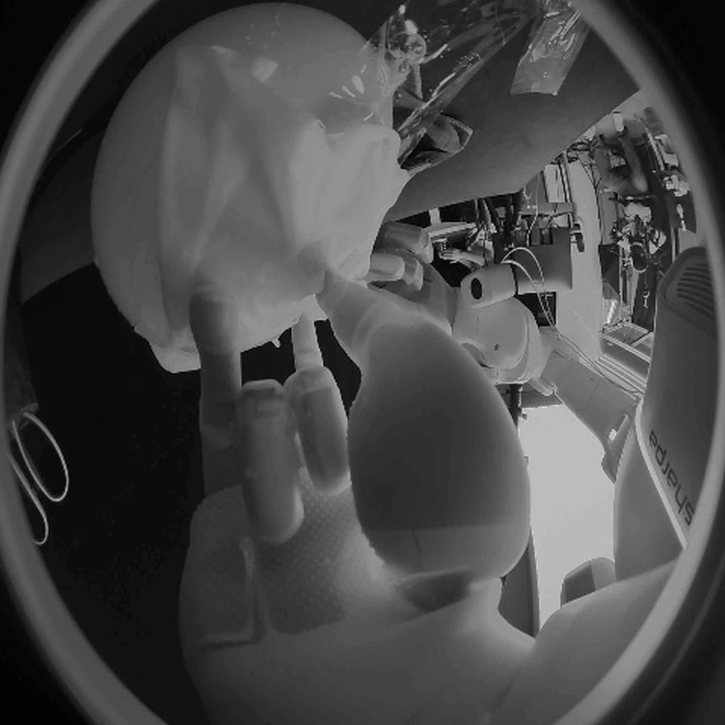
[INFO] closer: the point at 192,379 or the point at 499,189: the point at 499,189
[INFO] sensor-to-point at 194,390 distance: 448 millimeters
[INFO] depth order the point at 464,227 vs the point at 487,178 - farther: the point at 464,227
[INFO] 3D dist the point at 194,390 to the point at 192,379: 24 millimeters
